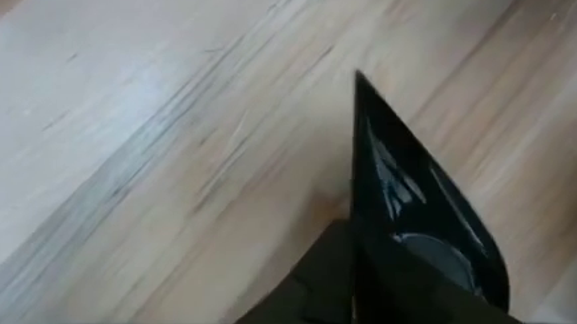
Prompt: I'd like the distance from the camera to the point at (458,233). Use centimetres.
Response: It's roughly 11 cm from the lens.

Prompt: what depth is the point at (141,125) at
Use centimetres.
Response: Approximately 12 cm.

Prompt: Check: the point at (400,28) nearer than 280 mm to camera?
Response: Yep

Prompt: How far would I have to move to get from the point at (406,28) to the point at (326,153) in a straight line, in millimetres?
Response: Best guess: 46 mm.

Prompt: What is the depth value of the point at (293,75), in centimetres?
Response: Depth: 13 cm.

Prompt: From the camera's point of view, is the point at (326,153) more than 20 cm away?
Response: Nope

